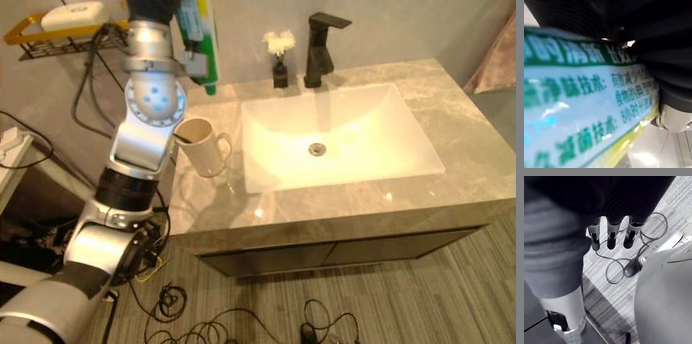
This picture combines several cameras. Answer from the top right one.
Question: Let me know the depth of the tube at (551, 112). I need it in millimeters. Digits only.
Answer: 43

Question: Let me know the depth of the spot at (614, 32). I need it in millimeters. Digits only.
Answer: 67

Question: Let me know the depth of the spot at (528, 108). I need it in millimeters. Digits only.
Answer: 40

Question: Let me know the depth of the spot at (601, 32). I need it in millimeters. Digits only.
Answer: 69

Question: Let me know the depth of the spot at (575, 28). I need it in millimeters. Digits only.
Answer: 70

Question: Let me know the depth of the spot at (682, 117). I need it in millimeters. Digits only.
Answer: 92

